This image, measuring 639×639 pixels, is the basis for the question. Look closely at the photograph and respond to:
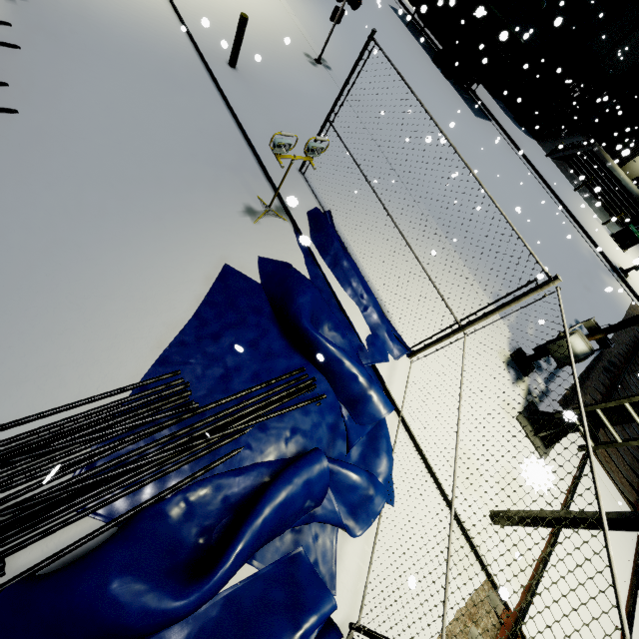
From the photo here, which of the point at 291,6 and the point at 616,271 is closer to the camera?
the point at 291,6

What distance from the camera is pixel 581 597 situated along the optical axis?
6078 millimetres

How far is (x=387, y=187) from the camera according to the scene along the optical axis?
32.0 feet

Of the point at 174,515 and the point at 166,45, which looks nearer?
the point at 174,515

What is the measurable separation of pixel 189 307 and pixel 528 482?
481 cm

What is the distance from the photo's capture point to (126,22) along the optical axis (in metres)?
7.57

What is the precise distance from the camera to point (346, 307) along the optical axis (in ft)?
21.6

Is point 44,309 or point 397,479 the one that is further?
point 397,479

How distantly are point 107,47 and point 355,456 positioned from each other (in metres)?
9.77

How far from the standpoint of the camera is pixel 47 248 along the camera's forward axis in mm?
4480

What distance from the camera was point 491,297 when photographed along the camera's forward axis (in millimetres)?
10328

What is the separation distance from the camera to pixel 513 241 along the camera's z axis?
530 inches

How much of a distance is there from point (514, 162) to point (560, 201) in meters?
3.80

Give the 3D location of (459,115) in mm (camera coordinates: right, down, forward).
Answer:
(8040, -11703, 18312)

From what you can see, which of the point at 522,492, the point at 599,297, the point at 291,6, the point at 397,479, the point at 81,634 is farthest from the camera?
the point at 599,297

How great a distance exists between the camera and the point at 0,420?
11.4ft

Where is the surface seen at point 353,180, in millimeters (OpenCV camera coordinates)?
(969, -3917, 8984)

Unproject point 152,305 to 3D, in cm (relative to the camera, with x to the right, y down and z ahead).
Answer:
(-252, -22, 482)

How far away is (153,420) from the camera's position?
157 inches

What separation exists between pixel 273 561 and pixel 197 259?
466 cm

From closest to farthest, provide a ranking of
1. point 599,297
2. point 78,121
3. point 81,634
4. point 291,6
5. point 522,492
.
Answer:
point 81,634, point 78,121, point 522,492, point 291,6, point 599,297

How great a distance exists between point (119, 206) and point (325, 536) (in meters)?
6.06

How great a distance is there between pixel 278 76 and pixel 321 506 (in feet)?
36.9
